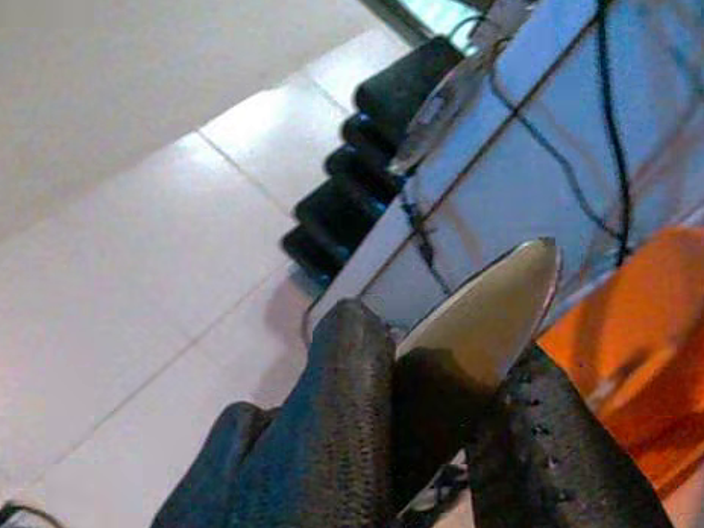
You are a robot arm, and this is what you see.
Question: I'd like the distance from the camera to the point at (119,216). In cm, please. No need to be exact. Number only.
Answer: 92

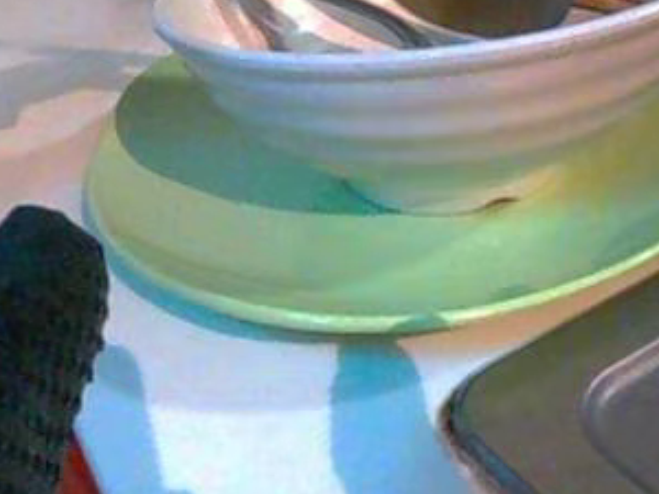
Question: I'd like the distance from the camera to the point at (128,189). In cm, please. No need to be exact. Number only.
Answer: 28

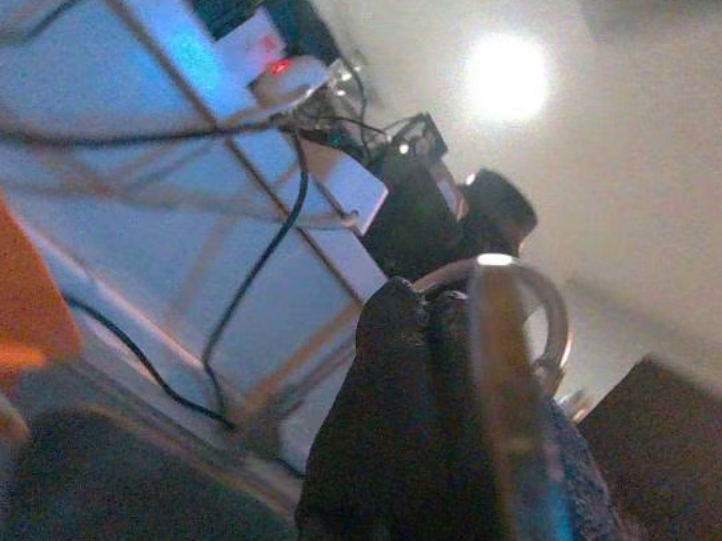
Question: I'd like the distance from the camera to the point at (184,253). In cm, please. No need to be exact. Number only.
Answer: 47

